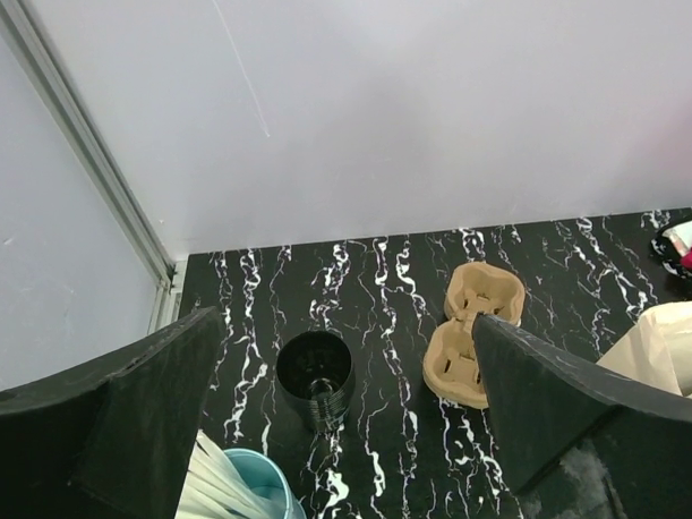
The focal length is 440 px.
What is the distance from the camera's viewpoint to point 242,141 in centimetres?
62.8

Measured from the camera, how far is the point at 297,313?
27.88 inches

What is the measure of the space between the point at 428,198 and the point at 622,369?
0.420m

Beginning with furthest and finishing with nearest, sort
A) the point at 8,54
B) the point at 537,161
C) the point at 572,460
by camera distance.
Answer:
1. the point at 537,161
2. the point at 8,54
3. the point at 572,460

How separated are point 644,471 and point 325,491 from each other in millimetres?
541

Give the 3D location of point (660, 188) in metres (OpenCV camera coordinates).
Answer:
(0.565, -0.127, 0.776)

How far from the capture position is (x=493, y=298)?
2.189 ft

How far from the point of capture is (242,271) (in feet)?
2.520

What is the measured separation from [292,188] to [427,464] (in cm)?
44.3

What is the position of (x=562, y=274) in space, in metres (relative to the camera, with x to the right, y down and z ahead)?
(0.363, 0.026, 0.732)

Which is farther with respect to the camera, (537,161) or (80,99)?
(537,161)

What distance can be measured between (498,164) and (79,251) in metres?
0.614

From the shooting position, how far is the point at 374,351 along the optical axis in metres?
0.656

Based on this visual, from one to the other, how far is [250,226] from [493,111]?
42.5 centimetres

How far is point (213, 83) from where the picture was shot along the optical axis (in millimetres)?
560

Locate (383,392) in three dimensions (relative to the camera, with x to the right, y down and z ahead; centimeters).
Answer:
(5.3, 18.6, 61.4)

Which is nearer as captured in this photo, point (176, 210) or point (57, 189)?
point (57, 189)

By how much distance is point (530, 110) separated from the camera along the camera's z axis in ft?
2.067

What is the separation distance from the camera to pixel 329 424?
1.833 feet

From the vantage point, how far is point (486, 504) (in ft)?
1.695

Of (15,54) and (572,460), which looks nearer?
(572,460)

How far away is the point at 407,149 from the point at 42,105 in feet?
1.529

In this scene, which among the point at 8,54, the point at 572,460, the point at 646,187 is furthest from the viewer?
the point at 646,187
